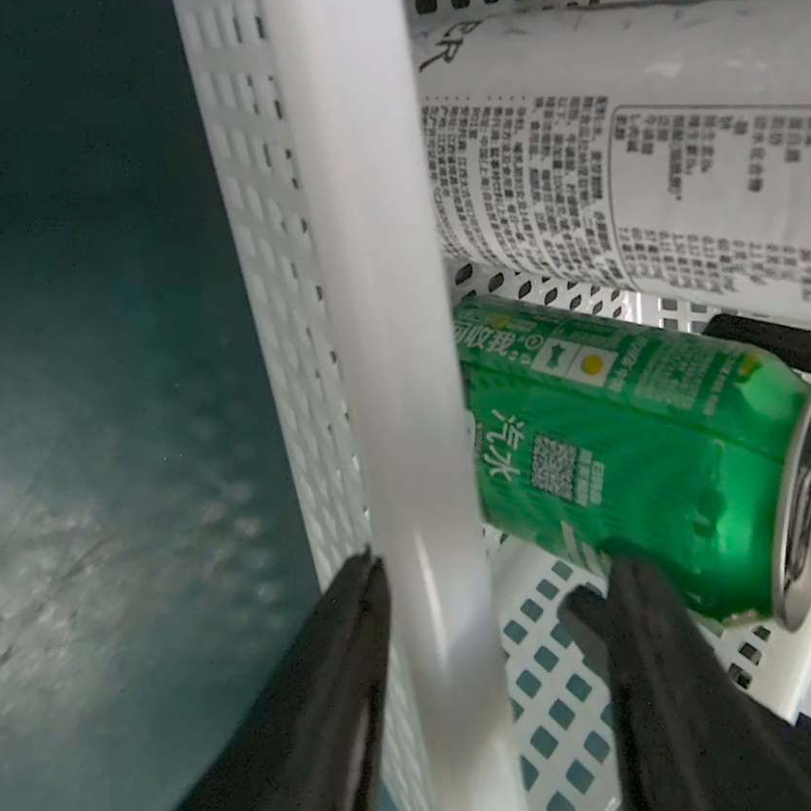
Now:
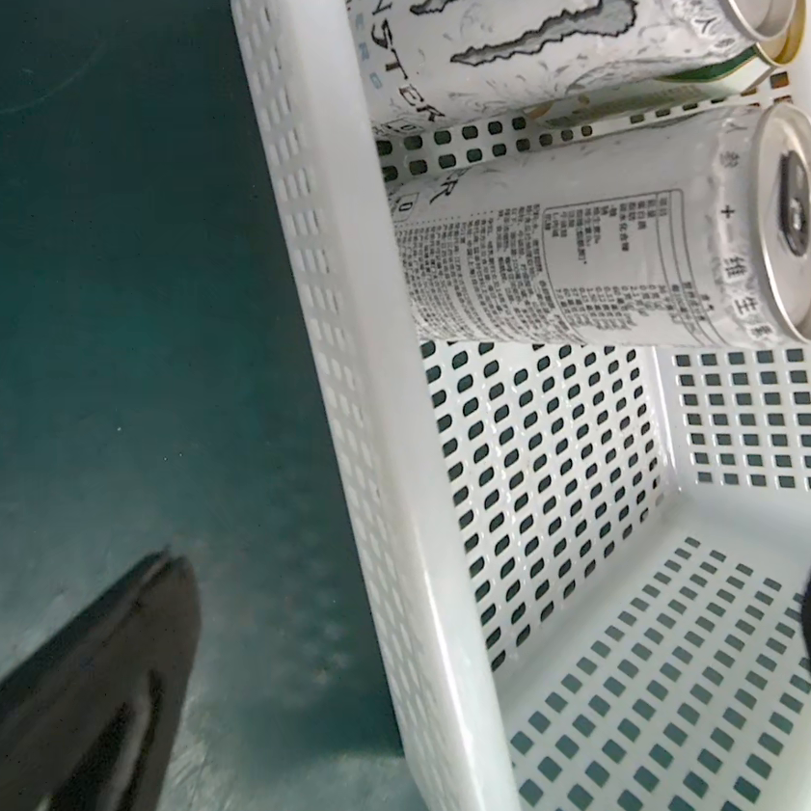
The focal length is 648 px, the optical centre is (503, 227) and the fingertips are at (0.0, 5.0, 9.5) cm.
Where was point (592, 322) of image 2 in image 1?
[665, 277]
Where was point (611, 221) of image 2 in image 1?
[737, 141]
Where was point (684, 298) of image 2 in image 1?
out of view
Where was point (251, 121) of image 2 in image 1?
out of view
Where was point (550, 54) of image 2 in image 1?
out of view
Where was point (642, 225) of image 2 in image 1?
[794, 155]
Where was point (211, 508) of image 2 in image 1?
[99, 473]
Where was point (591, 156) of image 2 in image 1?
[698, 30]
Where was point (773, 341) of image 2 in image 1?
out of view
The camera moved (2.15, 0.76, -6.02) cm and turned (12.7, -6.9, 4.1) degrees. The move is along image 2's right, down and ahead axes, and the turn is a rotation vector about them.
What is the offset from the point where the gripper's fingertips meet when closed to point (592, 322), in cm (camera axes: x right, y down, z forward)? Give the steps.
Same point in image 1: (665, 277)
Lens distortion: small
With the camera's turn undone = (665, 277) rotated by (-12.7, 6.9, -4.1) degrees = (769, 416)
Shift in x = 769 − 592 = 177 px
Pixels from centre = 769 − 503 = 266 px
Depth = (focal length × move right − pixels from centre × move ahead) / shift = (648 × 2.15 − 266 × (-6.02)) / 177 = (1393.2 − (-1601.32)) / 177 = 2994.52 / 177 = 16.9 cm
Right of the camera ≈ 2.3 cm
Down from the camera ≈ 2.3 cm
Offset = (right, down, depth) − fingertips = (2.3, 2.3, 16.9) − (0.0, 5.0, 9.5) = (2.3, -2.7, 7.4) cm
If I closed now, would that point be between the fingertips? no
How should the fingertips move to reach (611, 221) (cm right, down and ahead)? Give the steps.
Same point in image 1: (737, 141)
Lens distortion: small
With the camera's turn undone = (737, 141) rotated by (-12.7, 6.9, -4.1) degrees = (826, 264)
Shift in x = 826 − 611 = 215 px
Pixels from centre = 826 − 503 = 323 px
Depth = (focal length × move right − pixels from centre × move ahead) / shift = (648 × 2.15 − 323 × (-6.02)) / 215 = (1393.2 − (-1944.46)) / 215 = 3337.66 / 215 = 15.5 cm
Right of the camera = (x − centre x) × depth / focal length = (611 − 503) × 15.5 / 648 = 2.6 cm
Down from the camera = (y − centre y) × depth / focal length = (221 − 227) × 15.5 / 648 = -0.1 cm
Offset = (right, down, depth) − fingertips = (2.6, -0.1, 15.5) − (0.0, 5.0, 9.5) = (2.6, -5.1, 6.0) cm
If I closed now, would that point be between the fingertips? no
